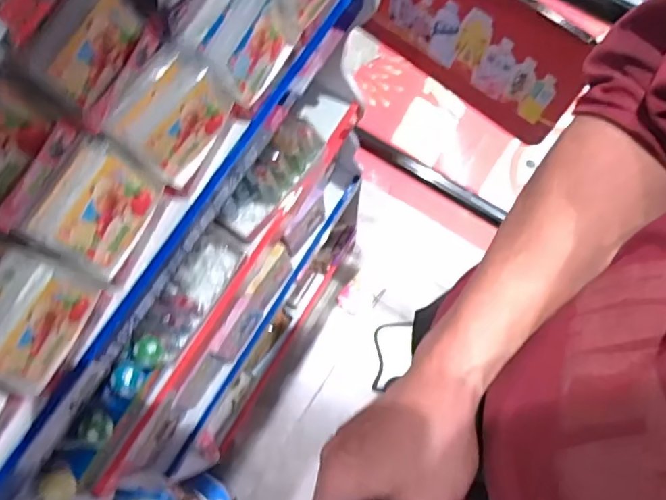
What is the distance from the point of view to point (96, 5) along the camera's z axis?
0.359m

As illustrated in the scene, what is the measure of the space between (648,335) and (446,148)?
119.0 cm

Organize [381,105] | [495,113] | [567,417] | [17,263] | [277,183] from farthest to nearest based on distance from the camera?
[381,105] → [495,113] → [277,183] → [17,263] → [567,417]

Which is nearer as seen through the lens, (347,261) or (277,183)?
(277,183)

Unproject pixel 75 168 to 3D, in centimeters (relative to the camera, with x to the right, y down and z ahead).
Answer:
(-19.6, -6.2, 40.6)

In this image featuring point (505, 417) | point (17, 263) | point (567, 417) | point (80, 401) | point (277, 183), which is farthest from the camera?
point (277, 183)

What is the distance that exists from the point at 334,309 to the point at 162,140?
92.3cm

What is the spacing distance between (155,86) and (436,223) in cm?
99.2

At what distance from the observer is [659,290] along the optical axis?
10.48 inches

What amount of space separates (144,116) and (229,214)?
0.254m

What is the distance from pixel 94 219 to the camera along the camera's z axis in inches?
16.27

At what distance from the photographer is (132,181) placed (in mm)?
432

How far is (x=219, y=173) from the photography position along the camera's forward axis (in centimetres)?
48.1

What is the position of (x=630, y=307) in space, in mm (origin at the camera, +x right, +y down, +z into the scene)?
(150, 29, 269)

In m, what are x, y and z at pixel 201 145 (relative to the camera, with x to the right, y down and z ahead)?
(-0.116, -0.092, 0.470)

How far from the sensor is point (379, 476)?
284 millimetres

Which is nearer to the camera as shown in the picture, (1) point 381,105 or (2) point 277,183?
(2) point 277,183

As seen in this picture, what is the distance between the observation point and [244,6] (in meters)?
0.450

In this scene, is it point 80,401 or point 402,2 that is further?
point 402,2

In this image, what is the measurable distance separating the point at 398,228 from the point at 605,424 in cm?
110.6

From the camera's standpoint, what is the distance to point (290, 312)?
1181mm

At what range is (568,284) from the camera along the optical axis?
29.7 cm

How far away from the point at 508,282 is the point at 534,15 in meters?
0.387
